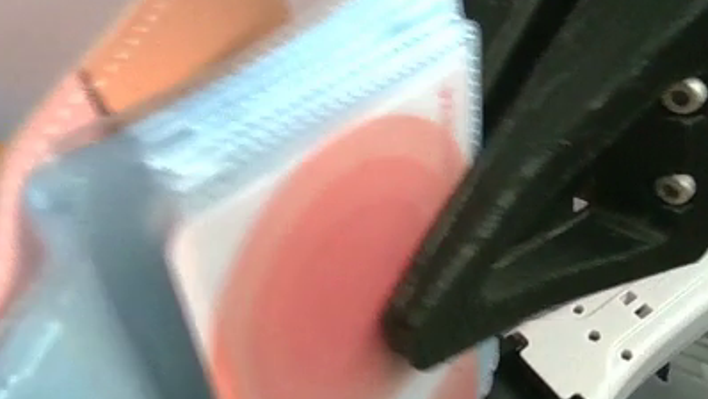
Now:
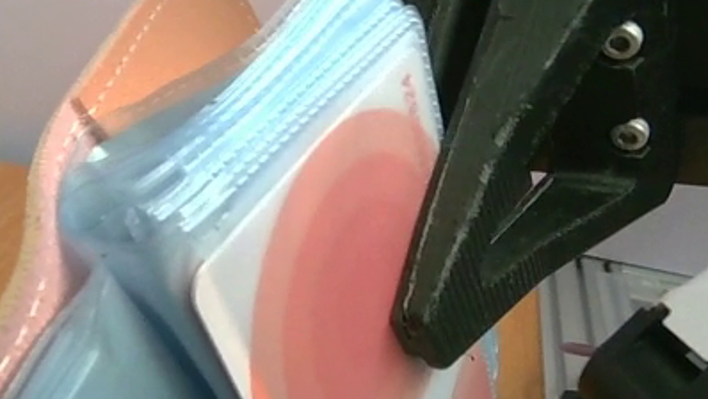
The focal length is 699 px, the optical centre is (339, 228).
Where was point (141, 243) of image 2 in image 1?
moved
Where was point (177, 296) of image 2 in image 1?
moved
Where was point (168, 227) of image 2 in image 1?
moved
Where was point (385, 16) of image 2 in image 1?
moved
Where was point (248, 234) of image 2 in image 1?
moved
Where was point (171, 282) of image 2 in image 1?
moved
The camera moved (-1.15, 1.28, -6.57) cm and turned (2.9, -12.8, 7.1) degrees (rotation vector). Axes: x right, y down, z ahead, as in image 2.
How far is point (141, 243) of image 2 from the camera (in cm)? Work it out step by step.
Same point in image 1: it moved, so can't triangulate
Estimated depth: about 6.7 cm
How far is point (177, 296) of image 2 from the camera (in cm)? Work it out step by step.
Same point in image 1: it moved, so can't triangulate
Estimated depth: about 6.7 cm
